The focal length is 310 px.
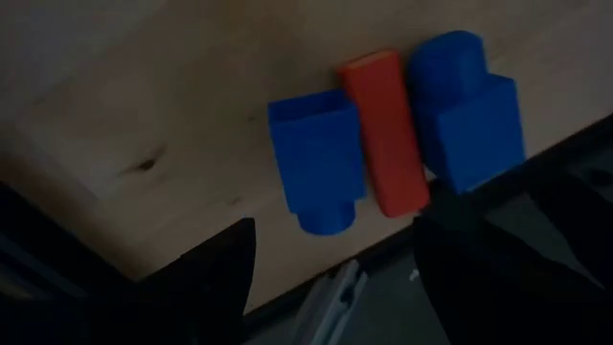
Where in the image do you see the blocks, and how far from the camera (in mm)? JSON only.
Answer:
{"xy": [389, 134], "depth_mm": 135}

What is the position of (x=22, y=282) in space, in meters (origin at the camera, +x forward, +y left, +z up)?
(0.152, 0.142, -0.053)

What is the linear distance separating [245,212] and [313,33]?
0.096 meters

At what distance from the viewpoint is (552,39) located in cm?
14.5

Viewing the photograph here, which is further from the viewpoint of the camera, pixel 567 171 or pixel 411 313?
pixel 411 313

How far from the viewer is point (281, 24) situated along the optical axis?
0.416 ft

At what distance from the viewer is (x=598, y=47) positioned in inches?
5.89

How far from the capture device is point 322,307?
17.1 centimetres

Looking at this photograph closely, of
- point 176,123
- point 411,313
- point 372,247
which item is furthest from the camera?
point 411,313

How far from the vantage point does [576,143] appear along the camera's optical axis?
172mm

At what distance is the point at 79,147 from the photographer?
0.141 m

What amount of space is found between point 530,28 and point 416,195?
92mm

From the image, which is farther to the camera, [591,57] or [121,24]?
[591,57]

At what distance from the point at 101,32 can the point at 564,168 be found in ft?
0.777

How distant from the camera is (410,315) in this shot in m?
0.229

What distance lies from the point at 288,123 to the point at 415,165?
0.064 meters

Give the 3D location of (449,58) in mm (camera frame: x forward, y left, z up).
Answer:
(114, -52, 43)

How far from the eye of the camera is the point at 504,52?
145 mm
